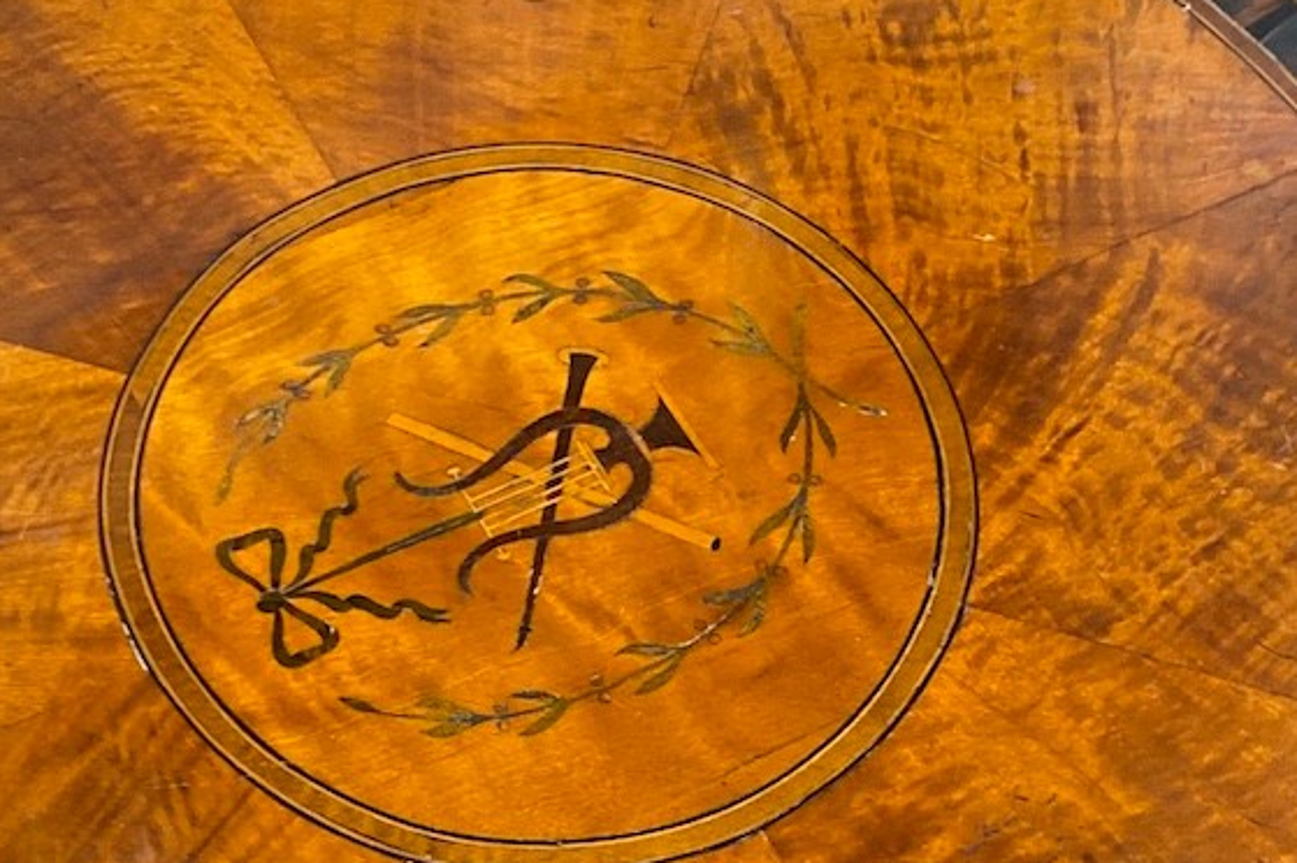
What's the depth of the oval side table located at <516, 653> in this frame (centimetres)? Just the number. Answer: 90.1
i need the depth for the inlaid central medallion
Measure in centimetres. Just the number. Answer: 92.7
In three-dimensional space, how far apart are the oval side table located at <516, 653> and the inlaid central medallion located at <541, 506> (centimetres)? Just the number. Answer: 4.5
